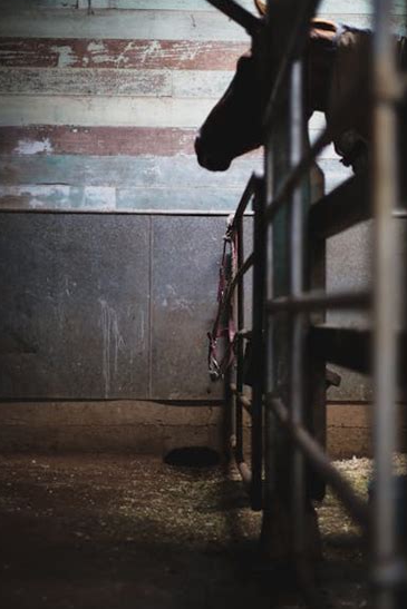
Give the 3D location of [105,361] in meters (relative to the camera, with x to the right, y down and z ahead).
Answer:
(-0.62, 0.36, 4.31)

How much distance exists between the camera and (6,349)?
170 inches

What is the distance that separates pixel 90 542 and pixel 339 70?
1994mm

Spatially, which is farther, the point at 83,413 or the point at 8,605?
the point at 83,413

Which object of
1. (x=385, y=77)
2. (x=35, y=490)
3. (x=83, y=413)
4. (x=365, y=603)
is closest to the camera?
(x=385, y=77)

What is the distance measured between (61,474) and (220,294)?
51.2 inches

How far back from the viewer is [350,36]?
2572 millimetres

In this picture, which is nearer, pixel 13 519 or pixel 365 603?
pixel 365 603

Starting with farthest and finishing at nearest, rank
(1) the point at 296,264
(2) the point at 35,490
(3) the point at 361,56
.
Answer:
(2) the point at 35,490, (3) the point at 361,56, (1) the point at 296,264

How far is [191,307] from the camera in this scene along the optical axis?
4.35 m

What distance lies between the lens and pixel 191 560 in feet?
7.26

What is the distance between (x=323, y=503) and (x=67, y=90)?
301 centimetres

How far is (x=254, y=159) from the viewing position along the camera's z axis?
4.39 meters

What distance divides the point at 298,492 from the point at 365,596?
55 cm

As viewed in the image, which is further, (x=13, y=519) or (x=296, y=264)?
(x=13, y=519)

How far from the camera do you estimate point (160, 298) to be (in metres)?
4.35

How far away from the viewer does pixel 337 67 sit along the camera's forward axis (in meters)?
2.60

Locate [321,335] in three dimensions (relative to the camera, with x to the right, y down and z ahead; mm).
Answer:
(319, 84, 1822)

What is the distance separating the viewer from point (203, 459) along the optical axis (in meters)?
4.12

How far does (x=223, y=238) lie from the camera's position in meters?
3.97

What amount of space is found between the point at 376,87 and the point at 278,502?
157 cm

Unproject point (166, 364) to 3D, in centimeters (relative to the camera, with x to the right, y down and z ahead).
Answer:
(-23, 38, 432)

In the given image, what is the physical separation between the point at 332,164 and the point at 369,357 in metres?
3.23
